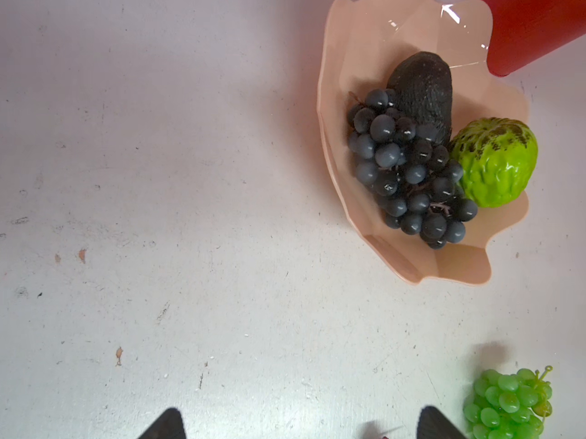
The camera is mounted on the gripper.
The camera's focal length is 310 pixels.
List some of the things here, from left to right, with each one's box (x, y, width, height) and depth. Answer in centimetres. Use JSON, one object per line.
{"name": "black grape bunch", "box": [347, 89, 131, 161], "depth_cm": 24.3}
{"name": "dark avocado", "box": [387, 51, 66, 94], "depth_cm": 25.4}
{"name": "green custard apple", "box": [451, 118, 87, 89], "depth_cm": 25.3}

